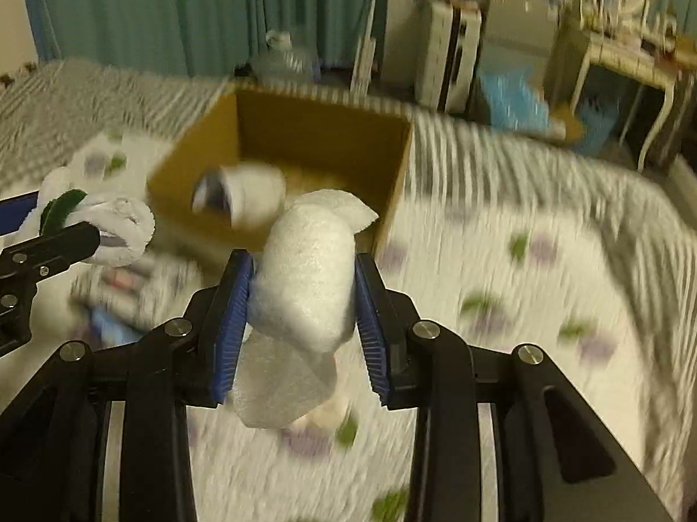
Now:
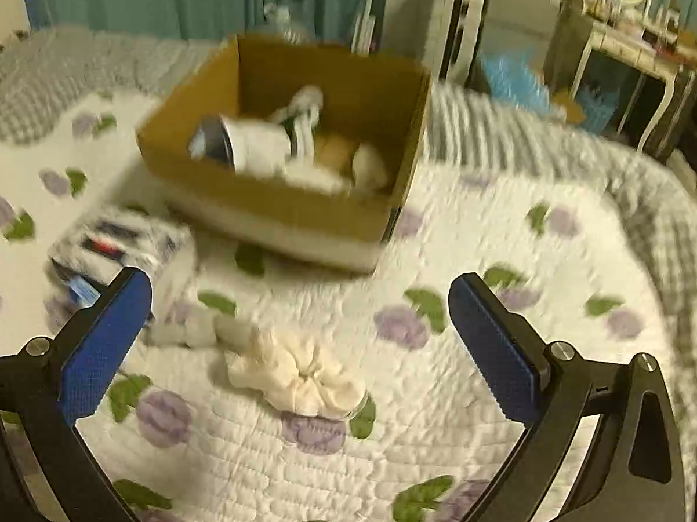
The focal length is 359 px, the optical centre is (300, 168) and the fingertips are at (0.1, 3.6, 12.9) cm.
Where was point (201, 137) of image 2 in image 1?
[203, 187]
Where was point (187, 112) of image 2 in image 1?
[190, 165]
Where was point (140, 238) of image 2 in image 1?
[152, 280]
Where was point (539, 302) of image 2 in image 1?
[514, 329]
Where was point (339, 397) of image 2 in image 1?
[326, 409]
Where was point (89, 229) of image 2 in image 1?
[105, 268]
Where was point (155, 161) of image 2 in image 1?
[163, 208]
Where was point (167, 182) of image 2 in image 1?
[175, 224]
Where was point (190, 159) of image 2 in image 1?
[192, 210]
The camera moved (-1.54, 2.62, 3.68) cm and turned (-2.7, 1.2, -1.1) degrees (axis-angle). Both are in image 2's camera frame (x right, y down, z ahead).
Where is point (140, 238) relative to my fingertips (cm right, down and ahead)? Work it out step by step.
In image 1: (152, 280)
Lens distortion: too large to triangulate
Depth by eye ≈ 26.4 cm
Right of the camera ≈ -12.9 cm
Down from the camera ≈ 5.7 cm
Offset = (right, down, depth) - fingertips = (-12.9, 5.7, 26.4) - (0.1, 3.6, 12.9) = (-13.0, 2.1, 13.5) cm
Is that point where the fingertips would close? no
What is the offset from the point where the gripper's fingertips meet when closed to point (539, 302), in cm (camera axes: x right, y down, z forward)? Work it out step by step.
In image 1: (514, 329)
Lens distortion: too large to triangulate
Depth by eye ≈ 25.1 cm
Right of the camera ≈ 21.3 cm
Down from the camera ≈ 12.0 cm
Offset = (right, down, depth) - fingertips = (21.3, 12.0, 25.1) - (0.1, 3.6, 12.9) = (21.2, 8.4, 12.2) cm
Is that point where the fingertips would close? no
